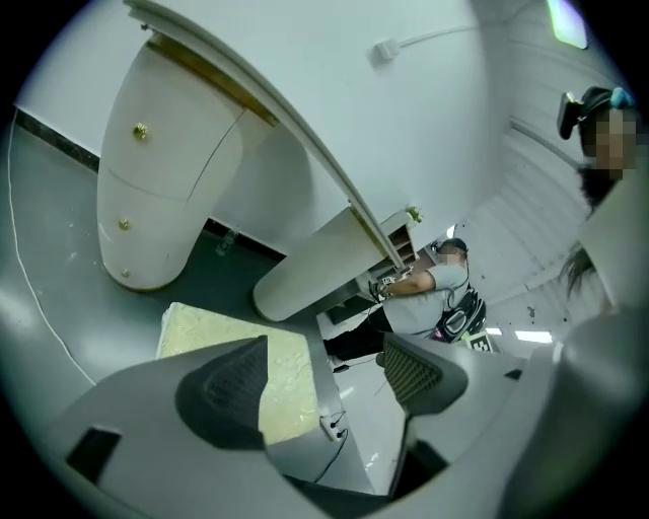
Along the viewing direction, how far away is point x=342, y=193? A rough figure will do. 0.89 metres.
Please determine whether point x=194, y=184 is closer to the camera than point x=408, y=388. No.
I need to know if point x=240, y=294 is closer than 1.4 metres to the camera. Yes.
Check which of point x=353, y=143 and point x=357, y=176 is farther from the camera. Point x=357, y=176.
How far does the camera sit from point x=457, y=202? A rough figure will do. 1.27 metres.
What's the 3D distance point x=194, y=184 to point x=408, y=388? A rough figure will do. 0.44 metres.
